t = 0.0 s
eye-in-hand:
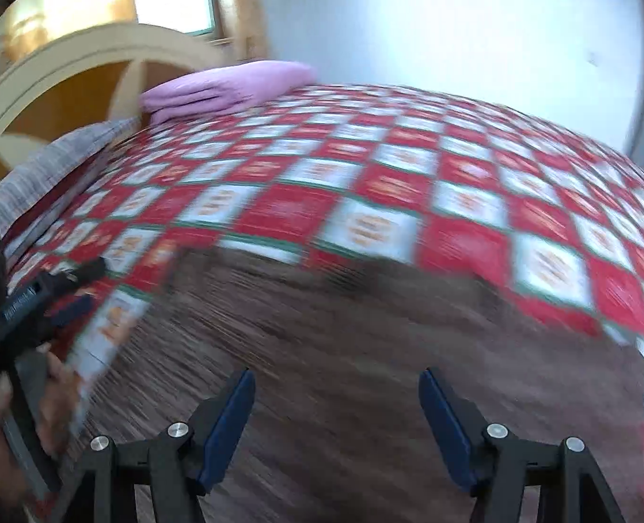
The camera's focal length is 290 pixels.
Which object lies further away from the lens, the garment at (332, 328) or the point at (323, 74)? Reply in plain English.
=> I think the point at (323, 74).
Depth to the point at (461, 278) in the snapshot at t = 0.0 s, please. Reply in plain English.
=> I'd estimate 220mm.
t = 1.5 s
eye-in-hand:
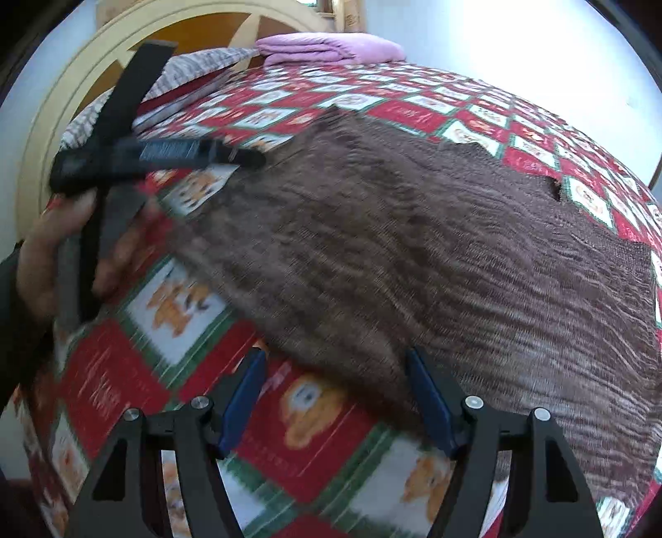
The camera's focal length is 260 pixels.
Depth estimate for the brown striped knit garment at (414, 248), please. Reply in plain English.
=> I'd say 147mm.
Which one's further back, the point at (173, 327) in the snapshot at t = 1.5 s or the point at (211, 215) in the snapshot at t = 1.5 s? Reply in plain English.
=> the point at (211, 215) in the snapshot at t = 1.5 s
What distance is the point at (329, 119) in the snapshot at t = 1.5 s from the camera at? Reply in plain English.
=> Maybe 241mm.
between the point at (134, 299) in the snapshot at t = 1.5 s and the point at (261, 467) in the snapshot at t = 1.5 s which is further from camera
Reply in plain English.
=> the point at (134, 299) in the snapshot at t = 1.5 s
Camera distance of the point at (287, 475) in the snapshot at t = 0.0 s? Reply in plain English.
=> 126mm or so.
